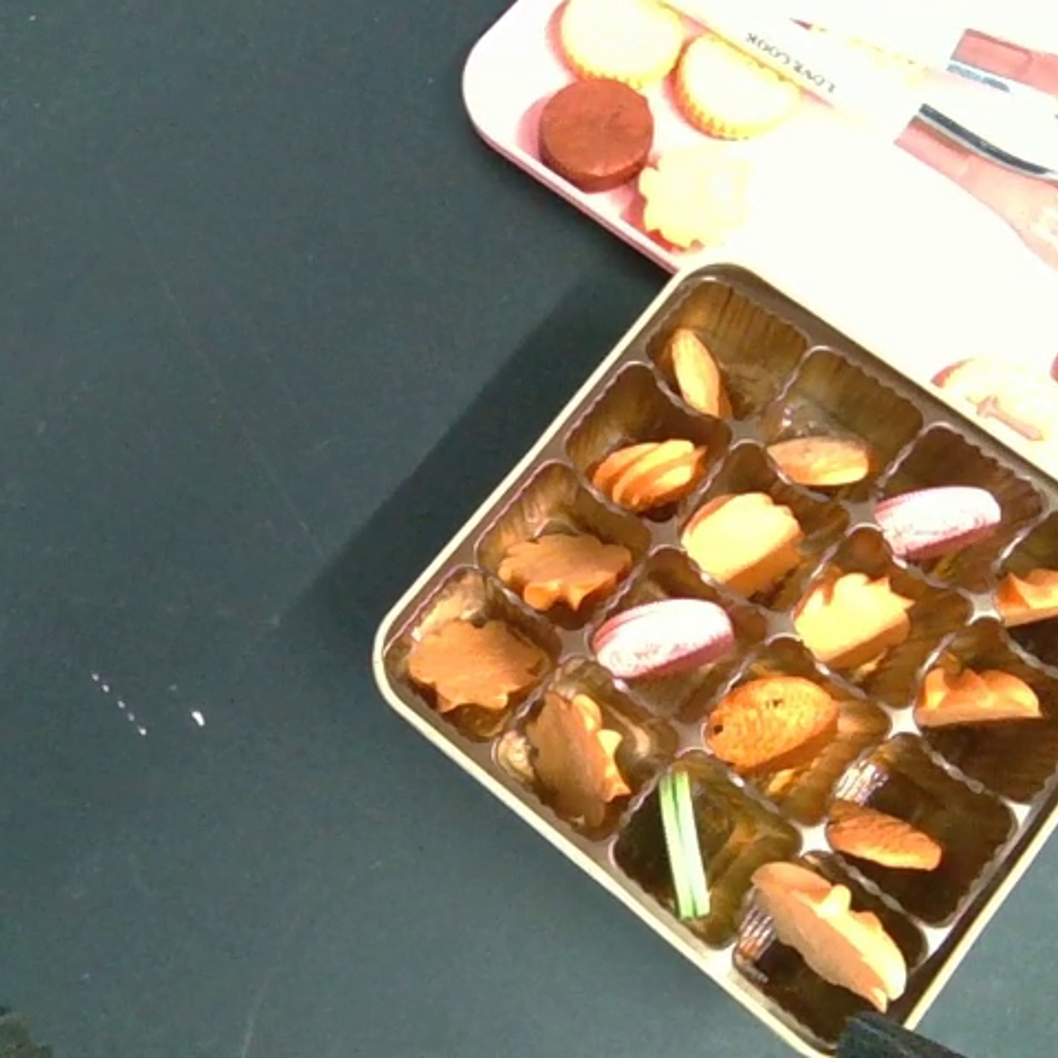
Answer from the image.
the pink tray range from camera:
36 centimeters
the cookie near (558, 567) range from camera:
31 centimeters
